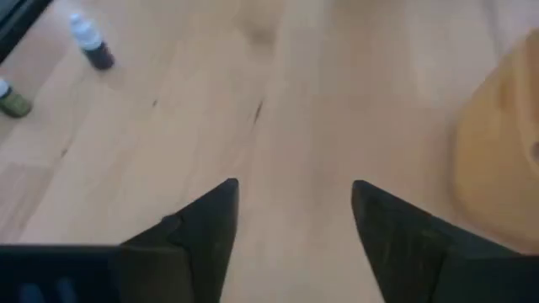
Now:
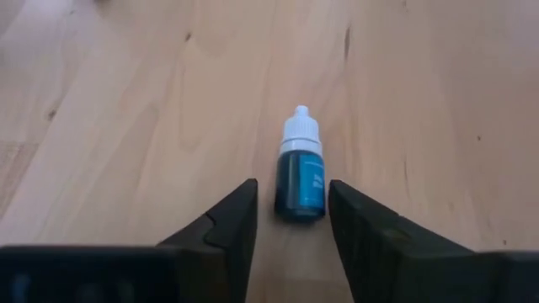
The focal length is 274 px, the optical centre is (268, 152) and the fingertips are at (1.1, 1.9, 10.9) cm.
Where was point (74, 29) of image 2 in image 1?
[83, 93]
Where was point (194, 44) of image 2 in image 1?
[158, 106]
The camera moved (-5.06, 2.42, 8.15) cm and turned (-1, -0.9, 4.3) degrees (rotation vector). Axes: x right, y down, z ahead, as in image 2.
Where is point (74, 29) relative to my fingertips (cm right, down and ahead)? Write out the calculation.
Match in image 1: (83, 93)
Lens distortion: small
With the camera's turn undone = (83, 93) rotated by (1, 0.9, -4.3) degrees = (85, 102)
Parallax in y = 102 - 29 = 73 px
Pixels from centre = 102 - 152 = -50 px
Depth = (focal length * move down - pixels from centre * move ahead) / parallax = (274 * 2.42 - (-50) * 8.15) / 73 = (663.08 - (-407.5)) / 73 = 1070.58 / 73 = 14.7 cm
Right of the camera ~ -10.6 cm
Down from the camera ~ -6.7 cm
Offset = (right, down, depth) - fingertips = (-10.6, -6.7, 14.7) - (1.1, 1.9, 10.9) = (-11.7, -8.6, 3.8) cm
Between the fingers? no
